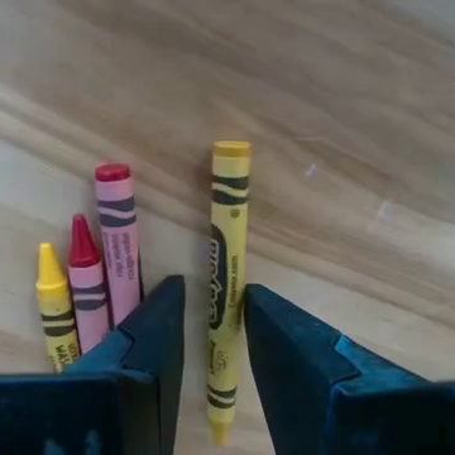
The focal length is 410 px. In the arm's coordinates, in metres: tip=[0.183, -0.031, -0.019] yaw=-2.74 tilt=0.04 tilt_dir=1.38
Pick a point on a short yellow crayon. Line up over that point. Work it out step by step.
Short yellow crayon: at (56, 316)
Spot straight below the gripper: (221, 298)
Offset right in the image ≈ -0.042 m
Offset up in the image ≈ -0.003 m
Image right, in the arm's axes = (cos(yaw), sin(yaw)) = (cos(-2.74), sin(-2.74)) = (-0.920, -0.391)
Image up, in the arm's axes = (-sin(yaw), cos(yaw)) = (0.391, -0.920)
Move = offset right · image right + offset up · image up = -0.042 · (-0.920, -0.391) + (-0.003) · (0.391, -0.920) = (0.037, 0.019) m
Goal = tip + move = (0.183, -0.031) + (0.037, 0.019) = (0.220, -0.012) m
Length of the move = √(0.037² + 0.019²) = 0.042 m
Lined up to begin with (within 0.02 m)? 0.042 ≥ 0.02, so no
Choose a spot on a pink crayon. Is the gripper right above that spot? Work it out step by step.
Pink crayon: at (118, 240)
Spot straight below the gripper: (221, 298)
Offset right in the image ≈ -0.026 m
Offset up in the image ≈ 0.019 m
Image right, in the arm's axes = (cos(yaw), sin(yaw)) = (cos(-2.74), sin(-2.74)) = (-0.920, -0.391)
Image up, in the arm's axes = (-sin(yaw), cos(yaw)) = (0.391, -0.920)
Move = offset right · image right + offset up · image up = -0.026 · (-0.920, -0.391) + 0.019 · (0.391, -0.920) = (0.031, -0.007) m
Goal = tip + move = (0.183, -0.031) + (0.031, -0.007) = (0.214, -0.038) m
Length of the move = √(0.031² + (-0.007)²) = 0.032 m
Lined up (within 0.02 m)? 0.032 ≥ 0.02, so no
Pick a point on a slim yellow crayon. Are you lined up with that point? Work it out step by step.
Slim yellow crayon: at (225, 285)
Spot straight below the gripper: (221, 298)
Offset right in the image ≈ 0.001 m
Offset up in the image ≈ 0.006 m
Image right, in the arm's axes = (cos(yaw), sin(yaw)) = (cos(-2.74), sin(-2.74)) = (-0.920, -0.391)
Image up, in the arm's axes = (-sin(yaw), cos(yaw)) = (0.391, -0.920)
Move = offset right · image right + offset up · image up = 0.001 · (-0.920, -0.391) + 0.006 · (0.391, -0.920) = (0.001, -0.006) m
Goal = tip + move = (0.183, -0.031) + (0.001, -0.006) = (0.184, -0.037) m
Length of the move = √(0.001² + (-0.006)²) = 0.006 m
Lined up (within 0.02 m)? 0.006 < 0.02, so yes
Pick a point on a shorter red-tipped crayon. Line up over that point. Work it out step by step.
Shorter red-tipped crayon: at (86, 285)
Spot straight below the gripper: (221, 298)
Offset right in the image ≈ -0.034 m
Offset up in the image ≈ 0.007 m
Image right, in the arm's axes = (cos(yaw), sin(yaw)) = (cos(-2.74), sin(-2.74)) = (-0.920, -0.391)
Image up, in the arm's axes = (-sin(yaw), cos(yaw)) = (0.391, -0.920)
Move = offset right · image right + offset up · image up = -0.034 · (-0.920, -0.391) + 0.007 · (0.391, -0.920) = (0.034, 0.007) m
Goal = tip + move = (0.183, -0.031) + (0.034, 0.007) = (0.217, -0.024) m
Length of the move = √(0.034² + 0.007²) = 0.035 m
Lined up to begin with (within 0.02 m)? 0.035 ≥ 0.02, so no
